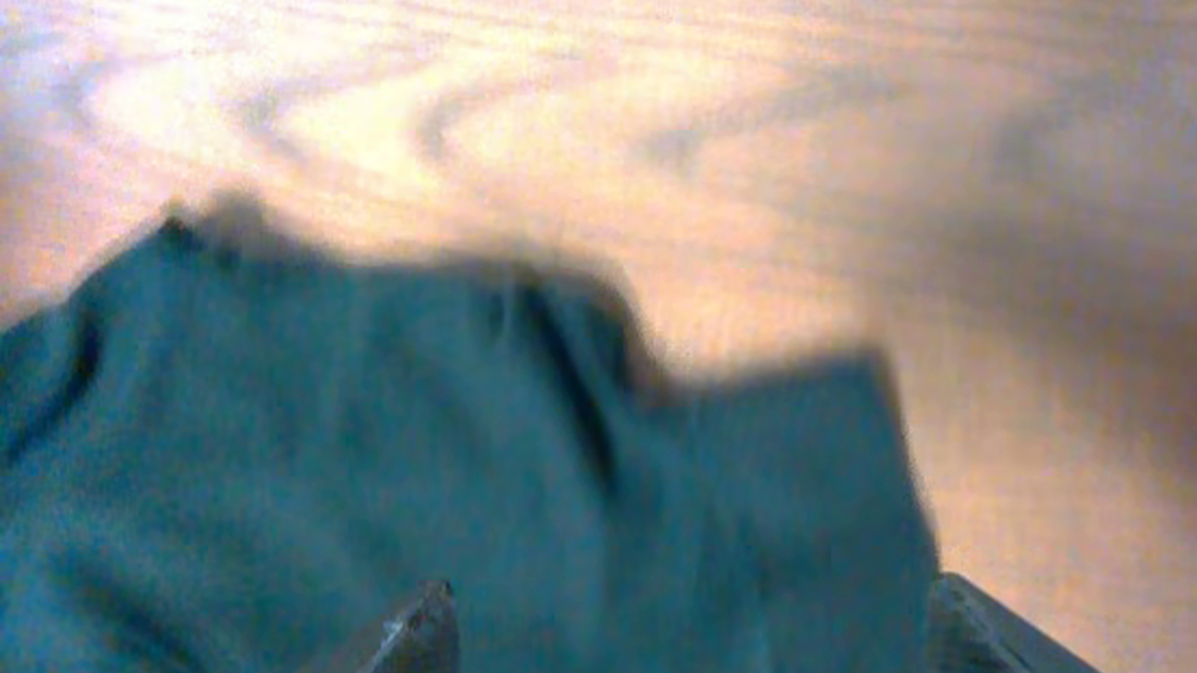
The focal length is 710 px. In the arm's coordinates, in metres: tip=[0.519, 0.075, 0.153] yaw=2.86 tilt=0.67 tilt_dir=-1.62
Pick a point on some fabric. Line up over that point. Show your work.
Fabric: pixel (310, 433)
Where the gripper would land: (765, 573)
Offset right in the picture ≈ -0.182 m
Offset up in the picture ≈ 0.050 m
Picture right, in the arm's axes = (cos(yaw), sin(yaw)) = (cos(2.86), sin(2.86)) = (-0.961, 0.278)
Picture up, in the arm's axes = (-sin(yaw), cos(yaw)) = (-0.278, -0.961)
Move = offset right × picture right + offset up × picture up = -0.182 × (-0.961, 0.278) + 0.050 × (-0.278, -0.961) = (0.161, -0.099) m
Target = tip + move = (0.519, 0.075) + (0.161, -0.099) = (0.680, -0.024) m
Length of the move = √(0.161² + (-0.099)²) = 0.189 m
Lined up already (within 0.02 m)? 0.189 ≥ 0.02, so no
